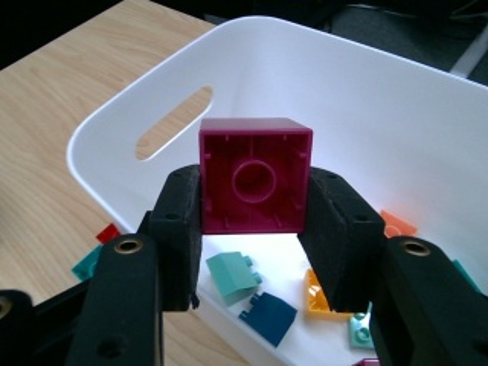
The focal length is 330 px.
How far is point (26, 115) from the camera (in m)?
0.426
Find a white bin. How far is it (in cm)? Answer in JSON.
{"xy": [374, 98], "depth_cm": 22.9}
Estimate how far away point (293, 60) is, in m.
0.250
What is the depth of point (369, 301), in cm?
7.8
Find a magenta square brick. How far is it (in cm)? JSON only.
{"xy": [253, 183], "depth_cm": 10.2}
